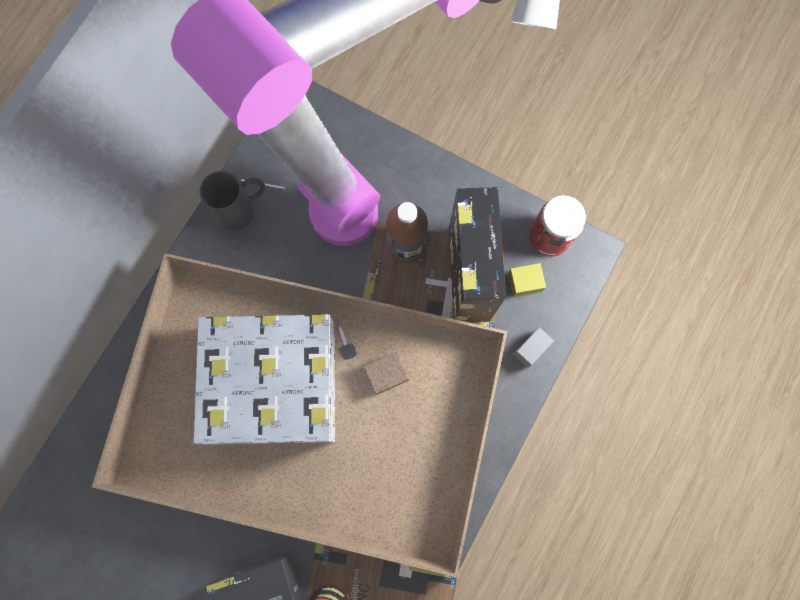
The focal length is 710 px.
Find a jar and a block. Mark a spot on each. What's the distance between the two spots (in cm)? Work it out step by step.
Jar: pixel (557, 226), depth: about 118.5 cm
Block: pixel (533, 347), depth: about 122.8 cm
Offset across the image: about 20.6 cm
Depth offset = 122.8 - 118.5 = 4.3 cm
Straight-line distance = sqrt(offset across the image^2 + depth offset^2) = sqrt(20.6^2 + 4.3^2) = 21.0 cm
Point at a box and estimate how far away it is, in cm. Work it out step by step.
Position in the image: (386, 373)
Opposite edges: (370, 380), (402, 366)
Size in pixels = sqrt((402 - 370)^2 + (380 - 366)^2) = 35 px
Actual size: about 6.0 cm
Distance = focal length * actual size / size in pixels = 710 * 6.0 / 35 = 121.7 cm
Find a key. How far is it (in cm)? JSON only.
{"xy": [347, 348], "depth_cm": 126.3}
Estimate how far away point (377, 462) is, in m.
1.225
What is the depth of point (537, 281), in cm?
125.7
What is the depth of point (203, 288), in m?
1.289
